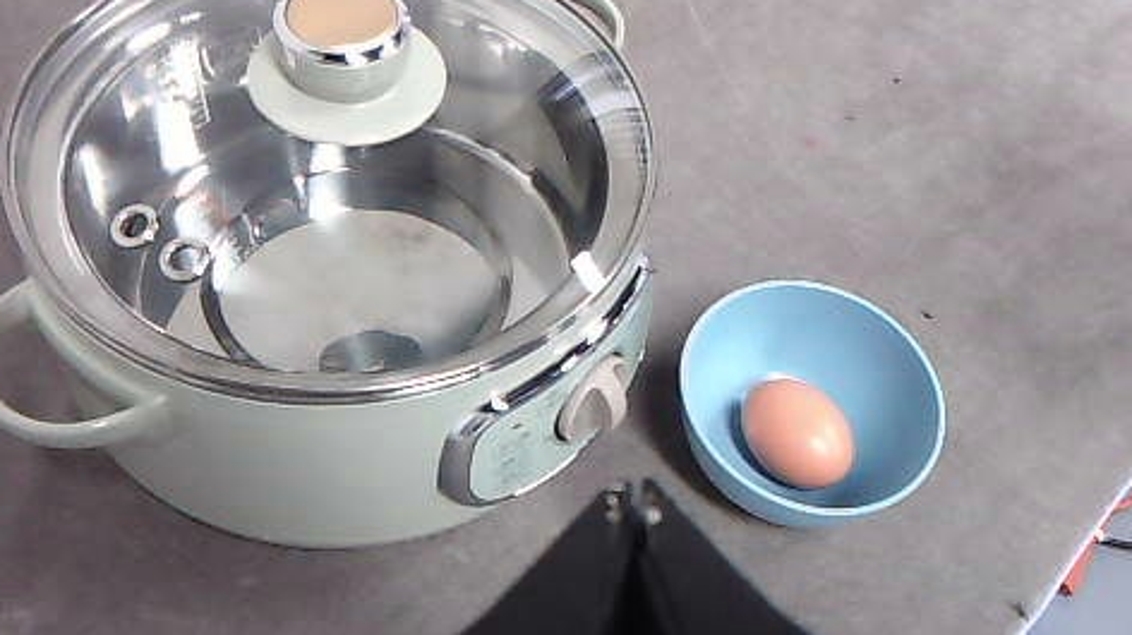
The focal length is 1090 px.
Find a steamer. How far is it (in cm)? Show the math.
Pixel: (305, 442)
Edges: (1, 176), (651, 298)
Apparent span = √((651 - 1)² + (298 - 176)²) = 661 px
True span ≈ 24.0 cm
Depth = focal length · true span / apparent span = 1090 · 24.0 / 661 = 39.6 cm
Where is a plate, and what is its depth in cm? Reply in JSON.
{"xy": [883, 379], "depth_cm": 51.2}
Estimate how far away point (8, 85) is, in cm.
59.0
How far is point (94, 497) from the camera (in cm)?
46.5
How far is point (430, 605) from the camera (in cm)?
45.7
